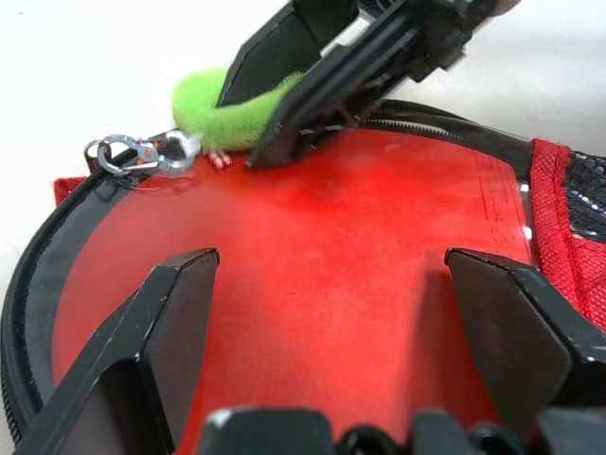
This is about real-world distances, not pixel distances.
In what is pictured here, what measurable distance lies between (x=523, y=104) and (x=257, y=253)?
157 mm

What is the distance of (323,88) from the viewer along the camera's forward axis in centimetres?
10.9

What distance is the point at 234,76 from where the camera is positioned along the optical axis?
143 mm

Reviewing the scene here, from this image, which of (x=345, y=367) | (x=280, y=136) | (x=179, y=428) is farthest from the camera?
(x=280, y=136)

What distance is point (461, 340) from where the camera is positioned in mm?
95

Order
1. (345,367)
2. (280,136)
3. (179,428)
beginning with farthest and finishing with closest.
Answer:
(280,136)
(345,367)
(179,428)

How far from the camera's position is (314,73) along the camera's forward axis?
109 millimetres

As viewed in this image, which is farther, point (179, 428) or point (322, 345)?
point (322, 345)

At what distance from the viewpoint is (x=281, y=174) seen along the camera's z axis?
0.135m

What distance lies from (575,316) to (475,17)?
0.085 meters

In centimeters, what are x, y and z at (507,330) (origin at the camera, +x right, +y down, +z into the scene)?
(4.1, 2.0, 7.3)

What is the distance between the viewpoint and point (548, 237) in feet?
0.361

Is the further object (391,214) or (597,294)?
(391,214)

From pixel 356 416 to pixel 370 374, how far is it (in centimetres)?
1.0

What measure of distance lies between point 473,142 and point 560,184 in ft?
0.109

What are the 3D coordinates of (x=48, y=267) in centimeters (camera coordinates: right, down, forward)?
(-7.7, 1.2, 11.2)

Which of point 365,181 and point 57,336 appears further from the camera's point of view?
point 365,181

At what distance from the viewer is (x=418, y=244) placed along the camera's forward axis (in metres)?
0.114

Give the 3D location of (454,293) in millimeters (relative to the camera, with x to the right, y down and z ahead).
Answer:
(42, 18, 102)

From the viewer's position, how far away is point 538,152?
0.129 metres

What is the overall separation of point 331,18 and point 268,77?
33 millimetres

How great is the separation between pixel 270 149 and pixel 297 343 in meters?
0.063

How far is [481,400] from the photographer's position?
87 mm
